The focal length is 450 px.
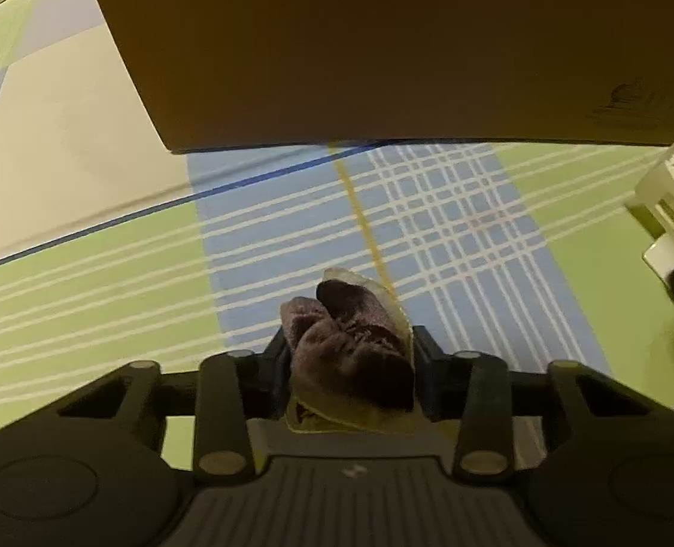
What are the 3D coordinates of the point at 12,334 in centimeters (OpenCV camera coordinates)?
(-15.8, 3.4, 17.5)

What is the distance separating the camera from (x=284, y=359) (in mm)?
119

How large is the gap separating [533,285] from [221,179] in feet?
0.494

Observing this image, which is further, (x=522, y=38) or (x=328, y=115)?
(x=328, y=115)

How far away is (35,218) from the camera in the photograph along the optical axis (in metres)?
0.198

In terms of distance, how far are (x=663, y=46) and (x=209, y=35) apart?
0.191 m

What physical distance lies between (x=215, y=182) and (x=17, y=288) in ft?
0.389

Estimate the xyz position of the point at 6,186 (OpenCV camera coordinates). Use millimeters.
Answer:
(-195, -45, 206)

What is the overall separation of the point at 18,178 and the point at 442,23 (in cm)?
23.7

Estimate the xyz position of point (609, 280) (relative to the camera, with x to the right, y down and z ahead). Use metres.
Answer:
(0.126, 0.006, 0.180)

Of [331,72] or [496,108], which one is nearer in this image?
[331,72]

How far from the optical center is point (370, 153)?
20.7cm

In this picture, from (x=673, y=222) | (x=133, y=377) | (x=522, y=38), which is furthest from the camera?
(x=673, y=222)

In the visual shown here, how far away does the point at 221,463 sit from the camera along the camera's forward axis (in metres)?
0.064

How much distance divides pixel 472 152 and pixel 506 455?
0.173m

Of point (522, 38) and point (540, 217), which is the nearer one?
point (522, 38)

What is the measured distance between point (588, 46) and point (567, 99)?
0.034m

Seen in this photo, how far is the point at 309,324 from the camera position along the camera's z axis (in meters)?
0.132

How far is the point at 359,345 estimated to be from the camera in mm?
118

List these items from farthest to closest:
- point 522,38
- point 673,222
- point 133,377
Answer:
point 673,222, point 522,38, point 133,377

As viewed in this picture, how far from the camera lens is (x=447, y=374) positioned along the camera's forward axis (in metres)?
0.104

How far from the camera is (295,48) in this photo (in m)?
0.151

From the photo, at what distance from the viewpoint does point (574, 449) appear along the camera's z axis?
0.200ft
